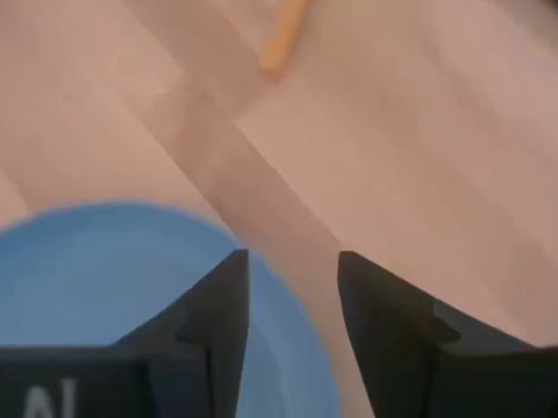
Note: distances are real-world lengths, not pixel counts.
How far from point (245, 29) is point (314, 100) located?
0.07 m

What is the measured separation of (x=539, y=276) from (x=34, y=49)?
0.37 metres

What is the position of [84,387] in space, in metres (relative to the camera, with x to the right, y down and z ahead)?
(-0.019, 0.017, 0.036)

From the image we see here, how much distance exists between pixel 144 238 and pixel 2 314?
0.311ft

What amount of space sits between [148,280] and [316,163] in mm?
128

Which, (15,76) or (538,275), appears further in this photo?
(15,76)

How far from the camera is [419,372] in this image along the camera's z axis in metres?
0.06

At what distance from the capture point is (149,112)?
0.25 m

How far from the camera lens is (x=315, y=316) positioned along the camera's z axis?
0.742 feet

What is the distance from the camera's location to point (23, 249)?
0.743 feet

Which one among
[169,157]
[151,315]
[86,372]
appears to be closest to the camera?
[86,372]

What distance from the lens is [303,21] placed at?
0.27m

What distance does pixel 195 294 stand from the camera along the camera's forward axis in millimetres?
76

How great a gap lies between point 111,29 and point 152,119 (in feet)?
0.25

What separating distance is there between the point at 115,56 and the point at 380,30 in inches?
7.33

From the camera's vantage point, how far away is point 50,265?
227 mm

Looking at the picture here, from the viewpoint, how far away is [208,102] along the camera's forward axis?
0.833 feet

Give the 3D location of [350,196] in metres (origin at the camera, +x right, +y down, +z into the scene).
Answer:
(0.045, -0.008, 0.242)

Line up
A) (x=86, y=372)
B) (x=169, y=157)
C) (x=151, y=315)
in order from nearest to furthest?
(x=86, y=372), (x=151, y=315), (x=169, y=157)

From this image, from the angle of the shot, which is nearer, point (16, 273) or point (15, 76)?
point (16, 273)

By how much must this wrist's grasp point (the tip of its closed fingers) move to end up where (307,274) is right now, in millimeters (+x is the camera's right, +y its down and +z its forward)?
(10, 21, 122)

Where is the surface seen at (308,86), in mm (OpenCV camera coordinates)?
(20, -83, 257)

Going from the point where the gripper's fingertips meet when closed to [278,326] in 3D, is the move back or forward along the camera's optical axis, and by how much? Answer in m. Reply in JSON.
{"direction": "forward", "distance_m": 0.107}

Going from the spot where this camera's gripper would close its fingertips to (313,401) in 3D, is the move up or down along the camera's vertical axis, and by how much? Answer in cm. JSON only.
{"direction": "down", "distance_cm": 8.8}

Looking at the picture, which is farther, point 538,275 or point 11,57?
point 11,57

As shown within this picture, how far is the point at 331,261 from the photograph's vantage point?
23.3 centimetres

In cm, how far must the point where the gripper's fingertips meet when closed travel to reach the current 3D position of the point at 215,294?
3.9
